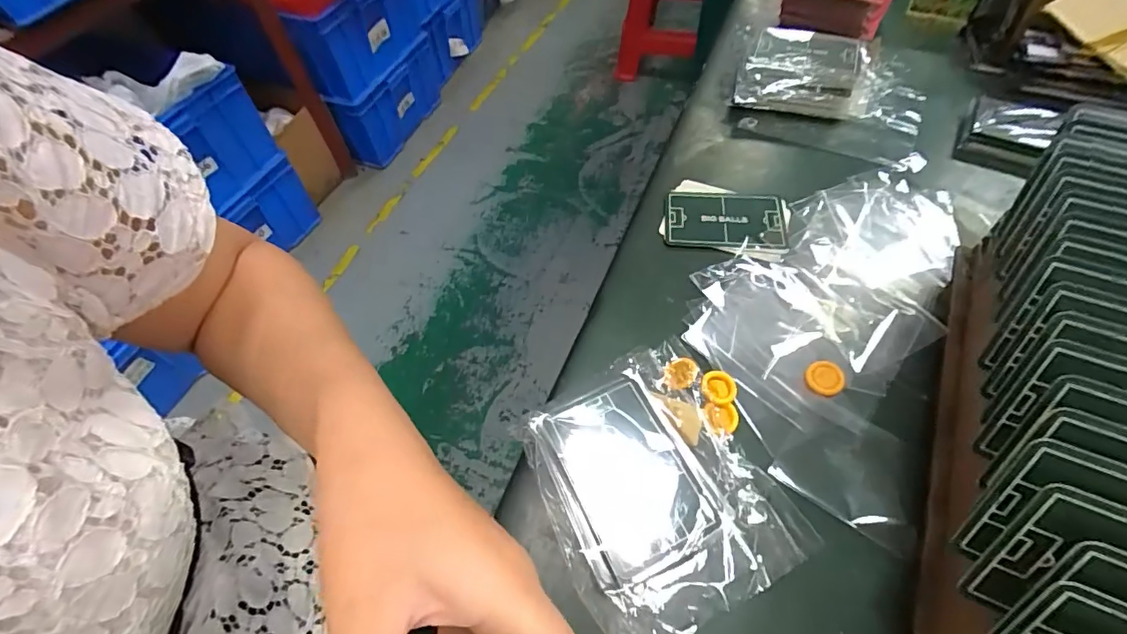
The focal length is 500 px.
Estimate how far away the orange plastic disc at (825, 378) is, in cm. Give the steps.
Endpoints: (803, 378), (846, 378)
Actual span ≈ 2.5 cm
Apparent span = 846 - 803 = 43 px
Distance = focal length · actual span / apparent span = 500 · 2.5 / 43 = 29.1 cm
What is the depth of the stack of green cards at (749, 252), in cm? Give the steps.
Endpoints: (660, 221), (788, 250)
Actual span ≈ 9.4 cm
Apparent span = √((788 - 660)² + (250 - 221)²) = 131 px
Distance = focal length · actual span / apparent span = 500 · 9.4 / 131 = 35.9 cm
